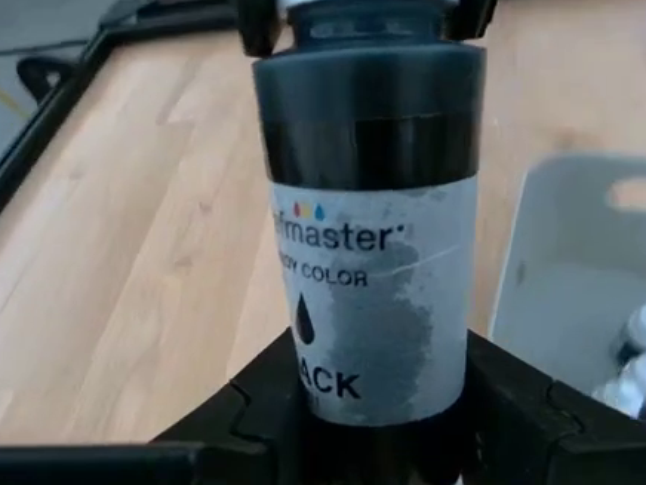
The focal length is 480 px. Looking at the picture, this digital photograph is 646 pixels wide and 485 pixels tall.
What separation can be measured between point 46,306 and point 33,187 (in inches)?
5.83

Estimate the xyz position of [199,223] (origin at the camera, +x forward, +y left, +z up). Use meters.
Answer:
(0.361, 0.093, 0.014)

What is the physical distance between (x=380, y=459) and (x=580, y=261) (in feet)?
0.793

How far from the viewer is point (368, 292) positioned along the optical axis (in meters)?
0.068

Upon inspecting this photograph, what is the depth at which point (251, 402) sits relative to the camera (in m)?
0.068

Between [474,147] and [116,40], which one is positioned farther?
[116,40]

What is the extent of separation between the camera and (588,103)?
0.358 m

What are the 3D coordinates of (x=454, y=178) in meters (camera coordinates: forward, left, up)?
(0.067, -0.018, 0.009)

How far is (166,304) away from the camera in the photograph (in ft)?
1.048

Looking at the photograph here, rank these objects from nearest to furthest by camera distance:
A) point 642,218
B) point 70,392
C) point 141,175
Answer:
point 642,218 < point 70,392 < point 141,175

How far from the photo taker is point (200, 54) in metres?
0.523

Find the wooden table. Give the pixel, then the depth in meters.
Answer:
(129, 248), 0.360 meters

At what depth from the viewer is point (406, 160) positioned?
6.3cm

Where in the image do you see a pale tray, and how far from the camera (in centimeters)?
[544,278], 27.5 centimeters

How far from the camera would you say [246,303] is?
30.7 centimetres

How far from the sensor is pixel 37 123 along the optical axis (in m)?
0.474

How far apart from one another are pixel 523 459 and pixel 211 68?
0.502 meters

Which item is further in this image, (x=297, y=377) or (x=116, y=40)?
(x=116, y=40)

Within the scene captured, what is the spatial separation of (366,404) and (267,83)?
0.049 m
